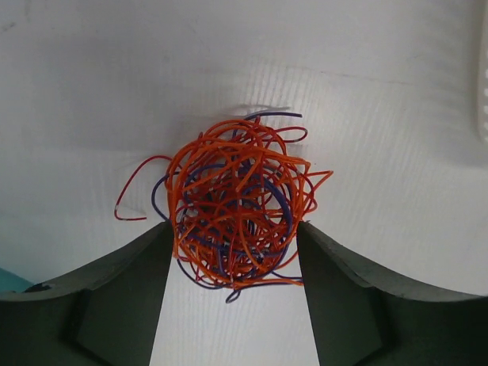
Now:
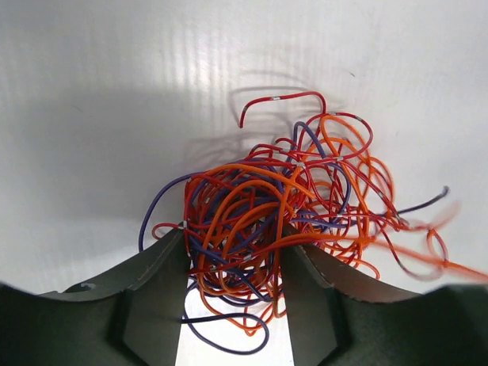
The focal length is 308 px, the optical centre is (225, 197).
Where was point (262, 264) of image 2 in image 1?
moved
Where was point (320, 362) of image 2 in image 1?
on the gripper
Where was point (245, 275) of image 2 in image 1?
moved
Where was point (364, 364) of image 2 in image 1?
on the gripper
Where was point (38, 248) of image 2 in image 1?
out of view
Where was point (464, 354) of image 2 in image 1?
on the gripper
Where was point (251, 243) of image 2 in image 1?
moved
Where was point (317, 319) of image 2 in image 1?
on the gripper
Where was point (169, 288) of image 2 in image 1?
on the gripper
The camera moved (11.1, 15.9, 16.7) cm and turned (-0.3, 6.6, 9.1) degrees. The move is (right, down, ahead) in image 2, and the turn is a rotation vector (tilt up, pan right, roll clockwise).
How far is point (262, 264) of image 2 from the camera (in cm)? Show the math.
In image 1: it moved, so can't triangulate
Depth by eye ≈ 13.5 cm
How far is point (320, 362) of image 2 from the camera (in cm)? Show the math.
In image 1: it moves with the camera, so can't triangulate
Depth by eye ≈ 7.2 cm
